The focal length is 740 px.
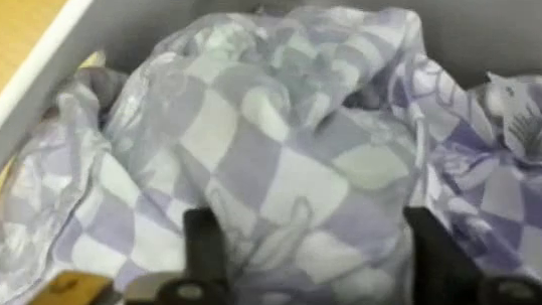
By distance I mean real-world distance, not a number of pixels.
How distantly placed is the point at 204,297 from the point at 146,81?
0.269 feet

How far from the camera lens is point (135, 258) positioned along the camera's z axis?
17.2cm

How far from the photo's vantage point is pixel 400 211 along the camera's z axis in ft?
0.556

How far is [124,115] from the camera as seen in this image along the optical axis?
0.621ft

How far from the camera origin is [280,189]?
0.167 m

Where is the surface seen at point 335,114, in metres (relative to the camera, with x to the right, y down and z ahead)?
(0.015, -0.009, 0.181)

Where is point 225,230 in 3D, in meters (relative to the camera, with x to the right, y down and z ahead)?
(-0.010, 0.017, 0.165)

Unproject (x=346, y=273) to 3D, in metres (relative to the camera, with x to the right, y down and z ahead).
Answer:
(0.016, 0.027, 0.165)

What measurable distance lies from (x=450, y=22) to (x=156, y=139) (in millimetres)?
156

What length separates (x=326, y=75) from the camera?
0.185 m

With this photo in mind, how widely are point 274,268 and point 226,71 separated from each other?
4.9 cm

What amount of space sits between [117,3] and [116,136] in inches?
2.20

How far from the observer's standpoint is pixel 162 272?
0.159m

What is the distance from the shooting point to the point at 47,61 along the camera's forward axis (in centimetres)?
20.3

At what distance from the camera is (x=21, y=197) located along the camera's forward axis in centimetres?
18.6

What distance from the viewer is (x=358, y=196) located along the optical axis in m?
0.169
